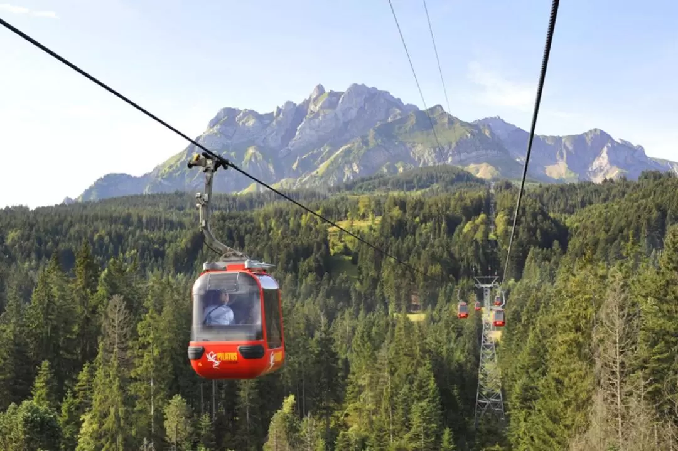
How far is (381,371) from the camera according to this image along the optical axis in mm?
65500

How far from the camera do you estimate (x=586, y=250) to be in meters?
45.3

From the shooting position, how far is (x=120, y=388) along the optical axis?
46.0 meters

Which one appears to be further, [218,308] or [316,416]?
[316,416]

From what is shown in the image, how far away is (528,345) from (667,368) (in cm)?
2467

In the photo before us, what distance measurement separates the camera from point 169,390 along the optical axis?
2098 inches

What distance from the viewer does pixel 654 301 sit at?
119ft

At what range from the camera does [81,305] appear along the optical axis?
2333 inches

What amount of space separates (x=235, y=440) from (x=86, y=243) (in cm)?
2790

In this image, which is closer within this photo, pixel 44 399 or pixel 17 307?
pixel 44 399

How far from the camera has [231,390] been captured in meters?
55.7

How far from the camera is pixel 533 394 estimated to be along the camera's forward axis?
53.3 meters

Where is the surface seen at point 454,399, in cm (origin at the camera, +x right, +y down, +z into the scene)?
(1408, 2121, 6881)

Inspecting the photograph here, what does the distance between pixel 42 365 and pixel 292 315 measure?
3186 cm

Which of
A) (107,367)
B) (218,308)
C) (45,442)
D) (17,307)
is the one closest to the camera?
(218,308)

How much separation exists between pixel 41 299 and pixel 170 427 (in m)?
19.7

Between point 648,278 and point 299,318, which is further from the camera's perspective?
point 299,318

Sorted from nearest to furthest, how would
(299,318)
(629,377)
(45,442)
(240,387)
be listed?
1. (629,377)
2. (45,442)
3. (240,387)
4. (299,318)

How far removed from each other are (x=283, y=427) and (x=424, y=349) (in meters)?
26.0

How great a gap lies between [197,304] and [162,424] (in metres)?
40.2

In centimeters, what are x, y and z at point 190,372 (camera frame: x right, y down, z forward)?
(-1465, 1456, 5588)

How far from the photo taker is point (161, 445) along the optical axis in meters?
49.8

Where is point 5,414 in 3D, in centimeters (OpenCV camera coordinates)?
(-2321, 1319, 3938)
